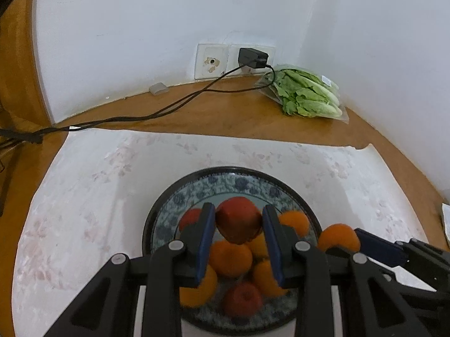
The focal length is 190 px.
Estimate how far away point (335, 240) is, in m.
0.122
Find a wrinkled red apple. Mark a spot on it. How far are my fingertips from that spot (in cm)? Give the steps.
Where the fingertips would meet: at (236, 209), depth ≈ 13.1 cm
Wrinkled red apple: at (238, 220), depth ≈ 11.7 cm
Ahead = object depth − fingertip depth = 11.7 − 13.1 = -1.4 cm
Right of the fingertips ≈ 0.1 cm
Down from the fingertips ≈ 0.3 cm
Total distance = √(ahead² + right² + down²) = √((-1.4)² + 0.1² + 0.3²) = 1.4 cm
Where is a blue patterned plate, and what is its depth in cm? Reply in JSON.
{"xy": [214, 185], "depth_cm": 20.8}
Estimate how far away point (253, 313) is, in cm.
11.1
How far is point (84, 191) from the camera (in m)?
0.169
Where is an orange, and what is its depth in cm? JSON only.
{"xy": [341, 234], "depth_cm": 12.3}
